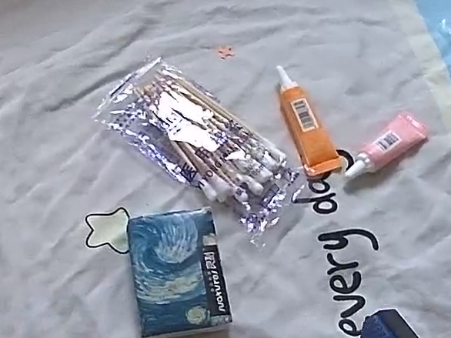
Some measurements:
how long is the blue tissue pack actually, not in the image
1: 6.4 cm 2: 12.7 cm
1: 6.4 cm
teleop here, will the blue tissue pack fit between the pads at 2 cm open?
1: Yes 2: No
2: No
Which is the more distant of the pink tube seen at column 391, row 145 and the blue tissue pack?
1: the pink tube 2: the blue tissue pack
1: the pink tube
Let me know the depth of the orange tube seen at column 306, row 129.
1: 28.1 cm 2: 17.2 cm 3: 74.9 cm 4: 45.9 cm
1: 28.1 cm
